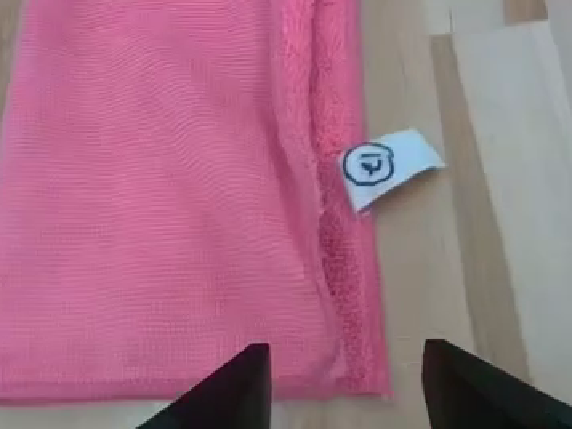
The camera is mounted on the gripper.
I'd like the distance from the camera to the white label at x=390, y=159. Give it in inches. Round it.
Approximately 7 in
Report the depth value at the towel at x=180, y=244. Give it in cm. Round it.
Approximately 19 cm
